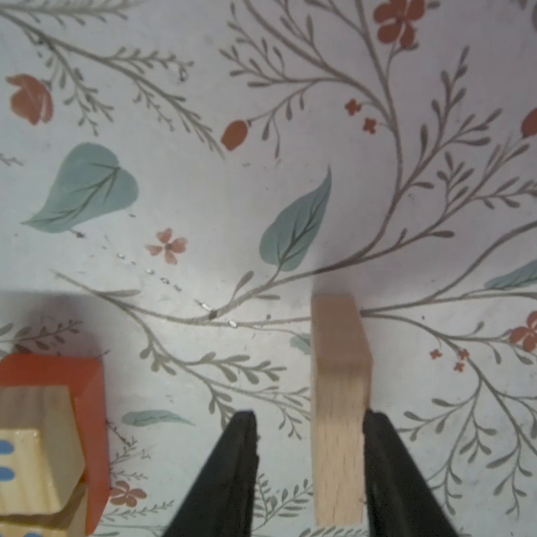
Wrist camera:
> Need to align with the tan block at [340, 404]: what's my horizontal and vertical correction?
right 0.9 centimeters, then up 0.4 centimeters
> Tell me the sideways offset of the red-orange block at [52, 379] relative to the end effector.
left 7.8 centimeters
